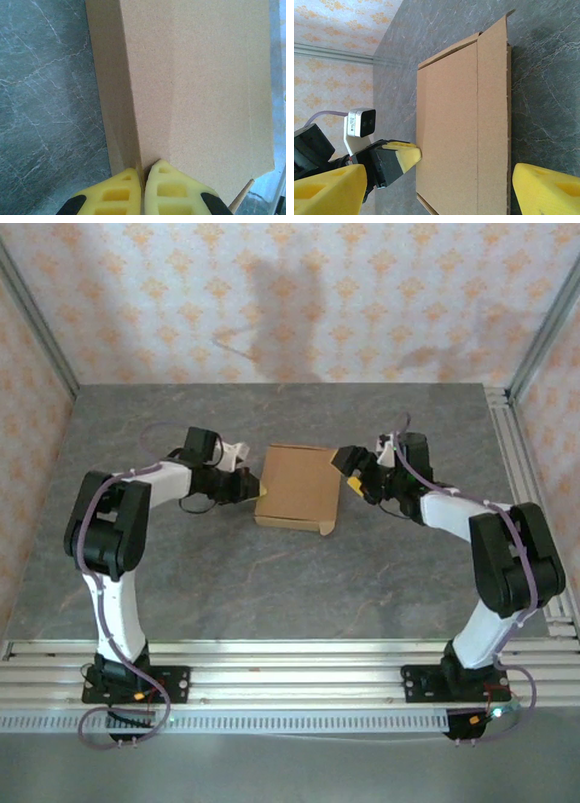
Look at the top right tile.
fingers to the paper box at [463, 125] how far
a) 90 millimetres
b) 46 millimetres
Answer: a) 90 millimetres
